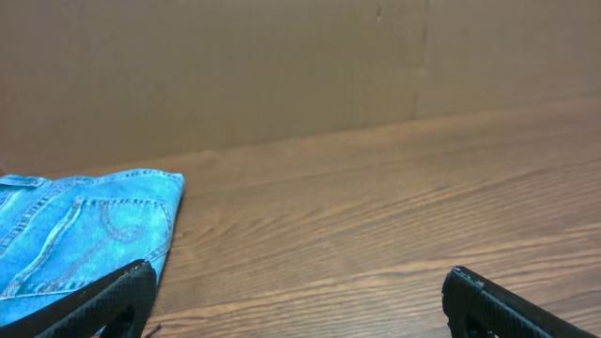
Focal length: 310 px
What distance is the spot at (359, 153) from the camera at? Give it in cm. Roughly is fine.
54 cm
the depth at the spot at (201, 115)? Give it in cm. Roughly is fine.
57 cm
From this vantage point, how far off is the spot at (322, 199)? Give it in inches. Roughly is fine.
17 in
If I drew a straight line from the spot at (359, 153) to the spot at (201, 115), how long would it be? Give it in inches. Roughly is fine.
12 in
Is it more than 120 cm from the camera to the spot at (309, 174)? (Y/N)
N
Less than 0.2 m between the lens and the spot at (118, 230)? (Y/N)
N
